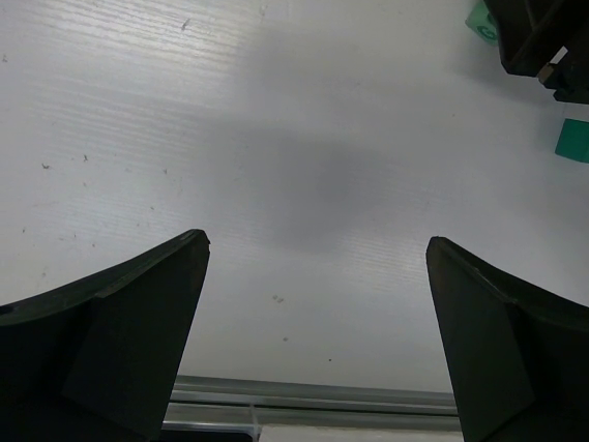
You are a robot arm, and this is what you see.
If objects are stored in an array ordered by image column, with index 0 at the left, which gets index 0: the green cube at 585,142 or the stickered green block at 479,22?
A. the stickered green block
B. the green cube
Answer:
A
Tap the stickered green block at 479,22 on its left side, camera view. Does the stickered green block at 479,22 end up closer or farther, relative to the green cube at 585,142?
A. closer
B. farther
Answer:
A
